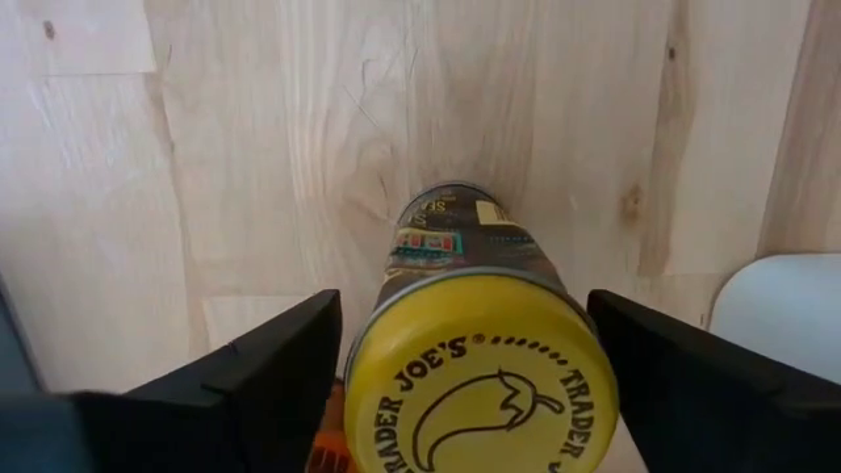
1. the yellow-lidded spice jar @ (x=480, y=369) less than 9 cm from the end effector fingertips
(Y/N)
Y.
